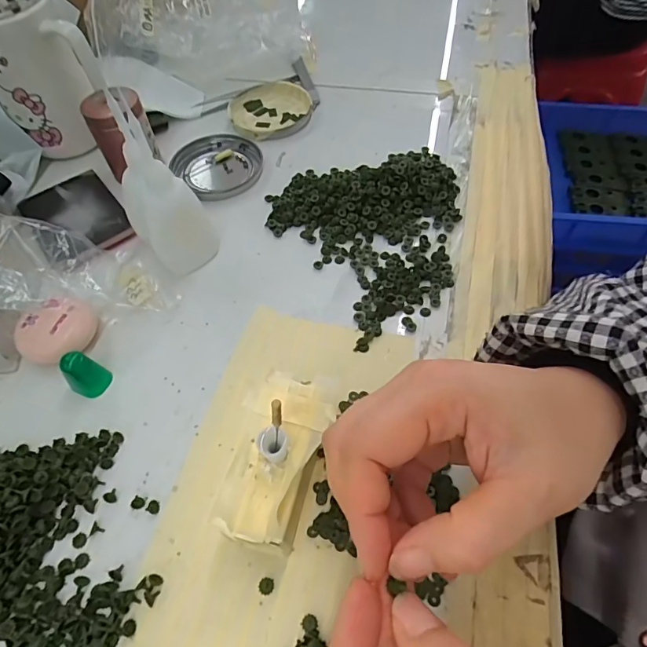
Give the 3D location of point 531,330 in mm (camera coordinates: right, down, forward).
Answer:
(95, 3, 208)

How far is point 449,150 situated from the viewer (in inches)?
16.32

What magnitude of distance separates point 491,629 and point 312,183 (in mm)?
320

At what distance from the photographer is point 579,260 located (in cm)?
86.7

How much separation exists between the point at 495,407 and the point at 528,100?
0.398 m

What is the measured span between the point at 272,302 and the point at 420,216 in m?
0.136

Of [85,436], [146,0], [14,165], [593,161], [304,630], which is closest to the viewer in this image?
[304,630]

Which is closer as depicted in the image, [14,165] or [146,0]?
[14,165]

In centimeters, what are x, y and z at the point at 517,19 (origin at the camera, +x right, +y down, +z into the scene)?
(22.5, -35.4, 53.3)

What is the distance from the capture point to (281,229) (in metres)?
0.356

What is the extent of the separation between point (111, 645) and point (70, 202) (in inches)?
12.69

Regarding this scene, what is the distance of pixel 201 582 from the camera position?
22.4 cm

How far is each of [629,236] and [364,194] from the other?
68.5cm

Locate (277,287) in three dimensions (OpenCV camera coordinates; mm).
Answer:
(-33, -25, 325)

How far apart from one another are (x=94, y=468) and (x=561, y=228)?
2.655 ft

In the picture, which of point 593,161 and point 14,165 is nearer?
point 14,165

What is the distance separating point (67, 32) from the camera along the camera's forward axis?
1.142 ft

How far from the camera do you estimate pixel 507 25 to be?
0.527 meters

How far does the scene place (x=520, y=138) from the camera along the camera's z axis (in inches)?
15.95

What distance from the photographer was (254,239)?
0.353 metres

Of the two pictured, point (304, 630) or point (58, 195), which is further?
point (58, 195)

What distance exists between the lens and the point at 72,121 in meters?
0.390

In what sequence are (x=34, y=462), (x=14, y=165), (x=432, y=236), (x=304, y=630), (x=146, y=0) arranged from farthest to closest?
(x=146, y=0) → (x=14, y=165) → (x=432, y=236) → (x=34, y=462) → (x=304, y=630)
